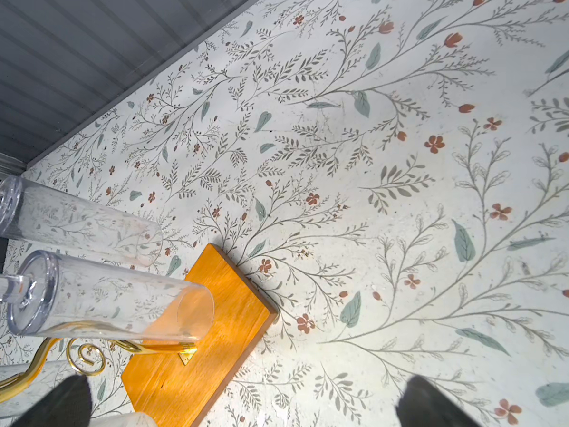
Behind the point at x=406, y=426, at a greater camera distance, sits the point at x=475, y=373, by 0.166 m.
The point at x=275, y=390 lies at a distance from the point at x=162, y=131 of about 0.416 m.
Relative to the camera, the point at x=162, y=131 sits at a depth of 0.530 m.
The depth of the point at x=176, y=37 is 0.574 m.
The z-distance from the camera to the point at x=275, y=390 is 0.332 m.
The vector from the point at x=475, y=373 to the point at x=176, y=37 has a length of 0.628 m.
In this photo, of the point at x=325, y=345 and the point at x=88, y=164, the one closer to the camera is the point at x=325, y=345.
